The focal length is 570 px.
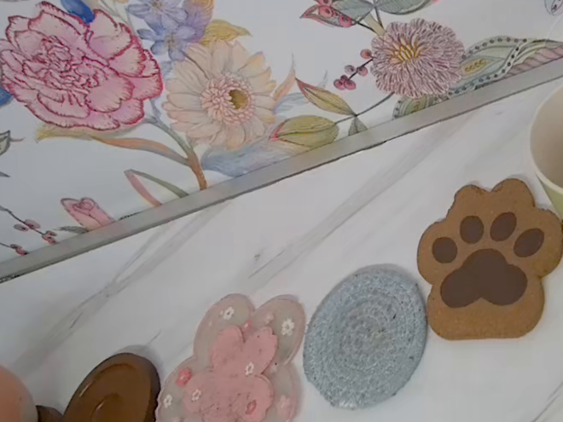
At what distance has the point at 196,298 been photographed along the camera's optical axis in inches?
23.74

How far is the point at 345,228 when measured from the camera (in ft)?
1.712

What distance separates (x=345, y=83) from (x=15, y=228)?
0.480 metres

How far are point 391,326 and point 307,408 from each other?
0.293 feet

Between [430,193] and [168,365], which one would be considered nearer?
[430,193]

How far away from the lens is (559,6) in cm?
45.1

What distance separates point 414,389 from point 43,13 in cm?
42.1

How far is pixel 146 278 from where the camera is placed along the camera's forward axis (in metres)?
0.667

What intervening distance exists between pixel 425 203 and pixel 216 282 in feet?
0.737

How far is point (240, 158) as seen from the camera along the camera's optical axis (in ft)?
2.186

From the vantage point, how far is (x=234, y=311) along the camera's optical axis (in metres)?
0.558

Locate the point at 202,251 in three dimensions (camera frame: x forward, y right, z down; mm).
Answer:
(630, -71, 37)

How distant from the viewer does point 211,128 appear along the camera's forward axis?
2.096 ft

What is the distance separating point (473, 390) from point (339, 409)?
0.356ft

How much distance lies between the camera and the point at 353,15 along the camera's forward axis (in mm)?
499

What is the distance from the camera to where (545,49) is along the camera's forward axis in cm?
47.8

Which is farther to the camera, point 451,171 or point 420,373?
point 451,171

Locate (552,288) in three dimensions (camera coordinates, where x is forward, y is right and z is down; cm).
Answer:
(36.8, 18.6, 5.2)

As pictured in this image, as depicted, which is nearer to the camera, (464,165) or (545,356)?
(545,356)

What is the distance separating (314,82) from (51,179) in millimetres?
336

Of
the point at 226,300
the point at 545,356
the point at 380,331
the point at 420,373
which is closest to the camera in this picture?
the point at 545,356

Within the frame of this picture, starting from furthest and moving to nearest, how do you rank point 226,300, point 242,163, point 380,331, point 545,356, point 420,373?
point 242,163
point 226,300
point 380,331
point 420,373
point 545,356

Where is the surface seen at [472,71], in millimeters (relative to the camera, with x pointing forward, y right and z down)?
(516, 178, -125)
